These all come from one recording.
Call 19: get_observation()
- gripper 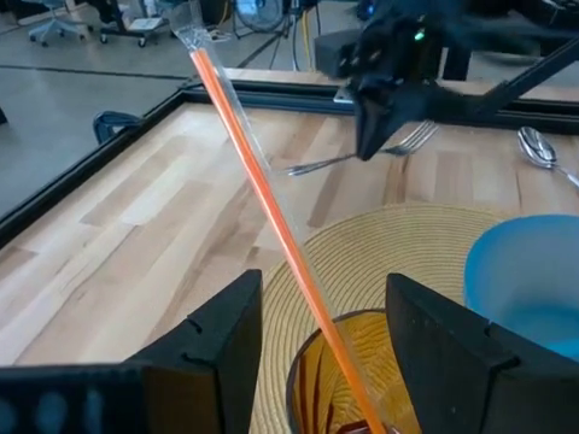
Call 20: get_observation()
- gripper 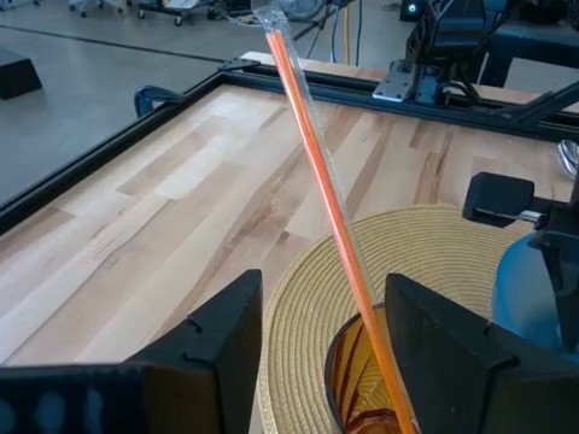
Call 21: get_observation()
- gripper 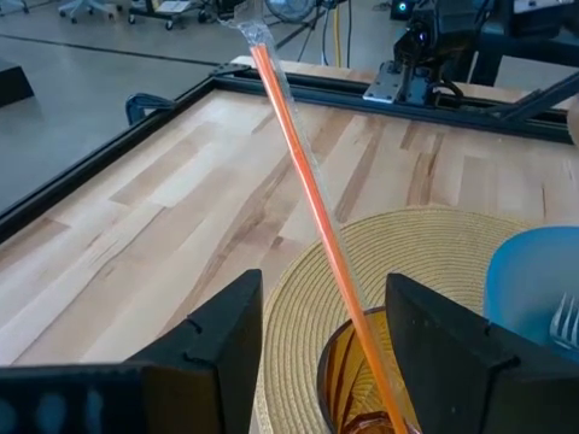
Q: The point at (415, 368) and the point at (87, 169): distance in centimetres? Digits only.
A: 58.2
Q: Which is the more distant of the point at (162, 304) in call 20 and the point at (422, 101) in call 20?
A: point at (422, 101) in call 20
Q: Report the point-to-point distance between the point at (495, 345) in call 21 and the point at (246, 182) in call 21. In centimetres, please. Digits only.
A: 50.9
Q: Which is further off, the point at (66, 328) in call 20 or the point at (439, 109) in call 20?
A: point at (439, 109) in call 20
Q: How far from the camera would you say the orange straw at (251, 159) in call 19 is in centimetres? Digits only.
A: 20.4
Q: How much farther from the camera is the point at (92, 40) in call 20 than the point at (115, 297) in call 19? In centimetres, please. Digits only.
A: 410.2
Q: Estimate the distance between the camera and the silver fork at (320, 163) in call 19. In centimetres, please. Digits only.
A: 60.4
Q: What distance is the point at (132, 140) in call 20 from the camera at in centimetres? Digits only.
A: 61.9
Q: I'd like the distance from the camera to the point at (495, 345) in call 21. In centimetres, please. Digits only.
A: 6.6
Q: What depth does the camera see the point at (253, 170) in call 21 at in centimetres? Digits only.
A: 58.7
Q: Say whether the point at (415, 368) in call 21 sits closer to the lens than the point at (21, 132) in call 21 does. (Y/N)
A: Y
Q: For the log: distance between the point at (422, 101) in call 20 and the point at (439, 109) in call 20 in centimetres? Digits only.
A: 3.3
